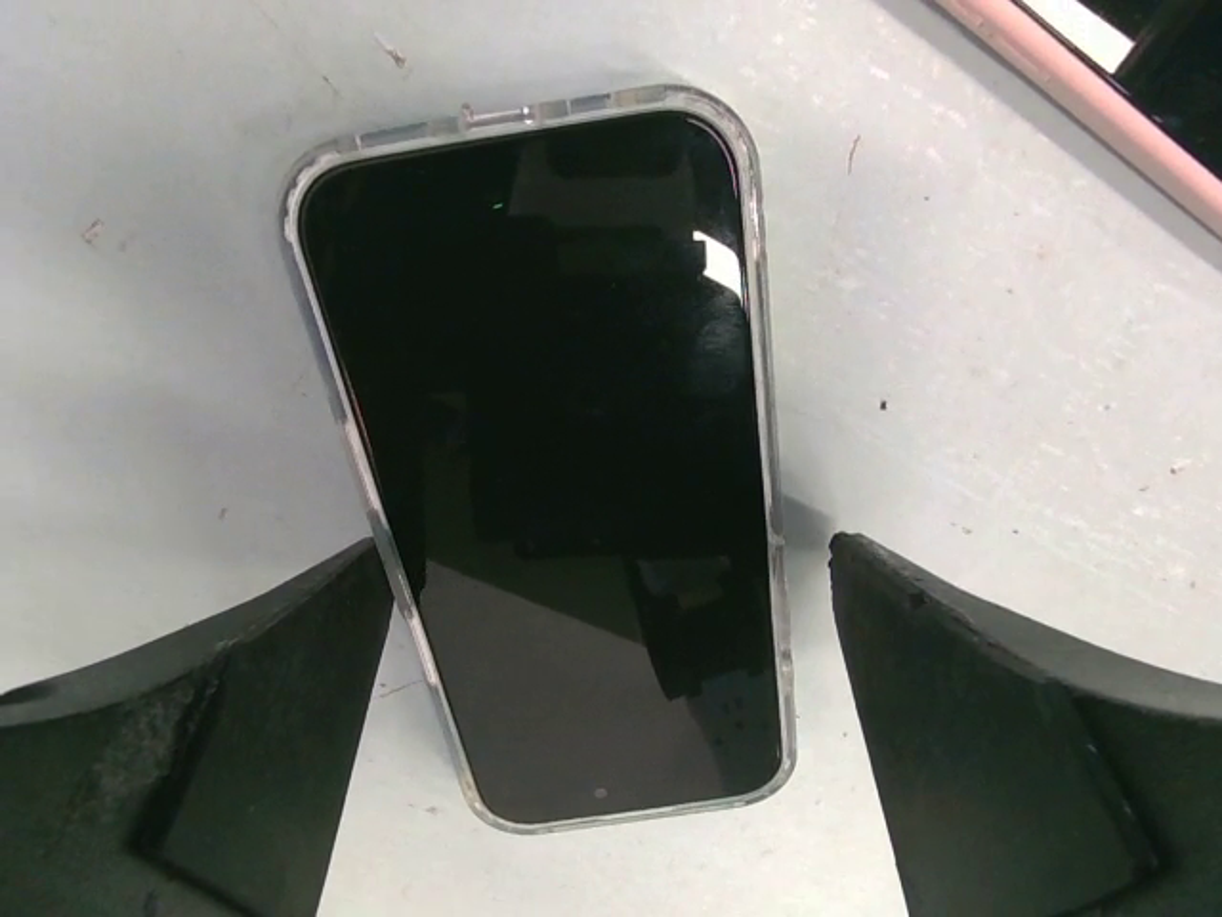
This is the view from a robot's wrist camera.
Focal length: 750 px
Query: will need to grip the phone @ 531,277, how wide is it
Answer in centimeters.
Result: Probably around 7.6 centimeters.
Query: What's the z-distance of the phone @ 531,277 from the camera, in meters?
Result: It's about 0.121 meters away.
